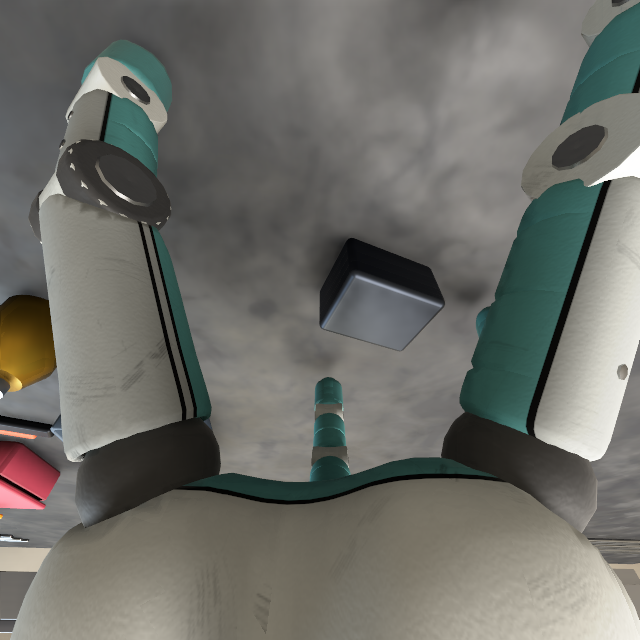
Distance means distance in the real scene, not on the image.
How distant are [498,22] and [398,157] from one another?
45 mm

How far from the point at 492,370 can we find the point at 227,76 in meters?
0.121

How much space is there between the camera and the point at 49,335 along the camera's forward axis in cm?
16.7

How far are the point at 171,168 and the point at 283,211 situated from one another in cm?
4.8

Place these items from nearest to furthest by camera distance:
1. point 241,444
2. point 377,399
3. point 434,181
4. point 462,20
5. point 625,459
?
point 462,20
point 434,181
point 377,399
point 241,444
point 625,459

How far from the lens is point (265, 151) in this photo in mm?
119

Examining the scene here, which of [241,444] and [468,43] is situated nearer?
[468,43]

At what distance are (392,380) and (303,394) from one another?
0.231 ft

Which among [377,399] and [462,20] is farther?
[377,399]

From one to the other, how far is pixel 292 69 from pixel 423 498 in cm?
12.5

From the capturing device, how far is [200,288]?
16.7cm

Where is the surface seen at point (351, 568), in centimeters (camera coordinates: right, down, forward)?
(0.3, 2.5, 3.0)

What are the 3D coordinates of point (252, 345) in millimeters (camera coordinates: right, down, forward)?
(-44, 17, 201)

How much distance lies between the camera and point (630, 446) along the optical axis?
0.308m

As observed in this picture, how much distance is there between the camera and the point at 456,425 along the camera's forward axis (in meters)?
0.047

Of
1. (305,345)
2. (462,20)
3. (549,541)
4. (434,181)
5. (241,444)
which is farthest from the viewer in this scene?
(241,444)

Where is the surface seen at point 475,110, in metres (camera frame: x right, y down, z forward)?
(0.056, -0.075, 0.109)

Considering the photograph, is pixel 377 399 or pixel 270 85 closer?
pixel 270 85

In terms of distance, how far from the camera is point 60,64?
0.331ft

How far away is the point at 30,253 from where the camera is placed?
0.499ft

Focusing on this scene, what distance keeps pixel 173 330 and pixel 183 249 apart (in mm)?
116

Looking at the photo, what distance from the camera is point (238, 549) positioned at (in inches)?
1.36

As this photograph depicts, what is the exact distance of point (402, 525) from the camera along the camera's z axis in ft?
0.100
